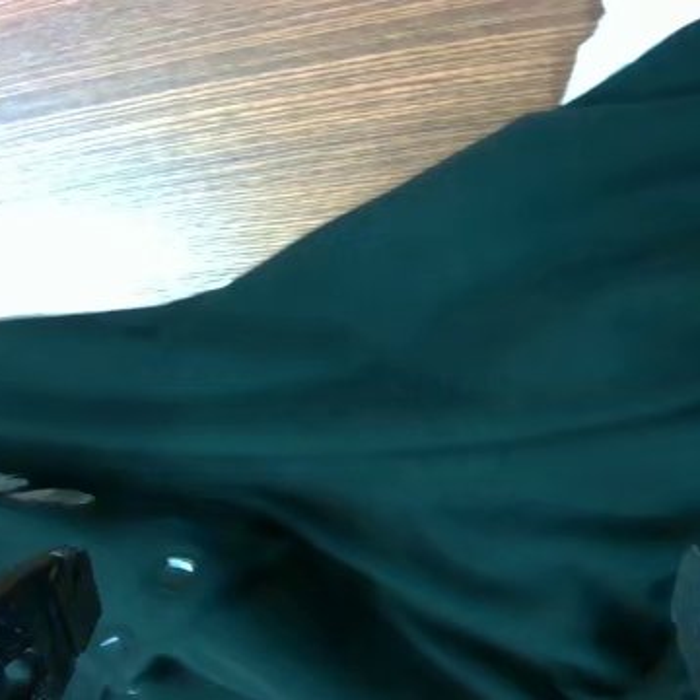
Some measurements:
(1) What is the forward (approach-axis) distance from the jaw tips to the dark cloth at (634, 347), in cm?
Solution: Roughly 14.5 cm ahead of the tips.
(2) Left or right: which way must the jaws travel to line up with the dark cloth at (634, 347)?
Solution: From what I can see, right.
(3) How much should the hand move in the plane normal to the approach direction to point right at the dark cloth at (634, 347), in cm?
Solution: It's 9.3 cm right and 2.7 cm down.
